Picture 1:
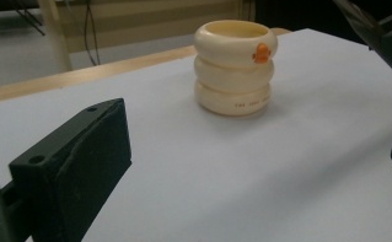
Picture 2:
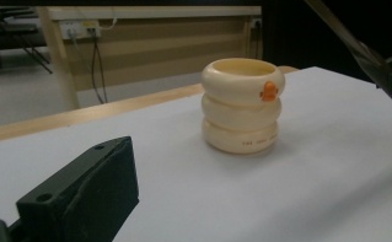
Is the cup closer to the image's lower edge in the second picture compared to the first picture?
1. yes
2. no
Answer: 1. yes
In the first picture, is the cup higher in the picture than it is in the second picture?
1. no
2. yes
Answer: 2. yes
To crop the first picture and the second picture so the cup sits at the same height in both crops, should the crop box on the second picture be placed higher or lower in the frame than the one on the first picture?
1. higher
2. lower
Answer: 2. lower
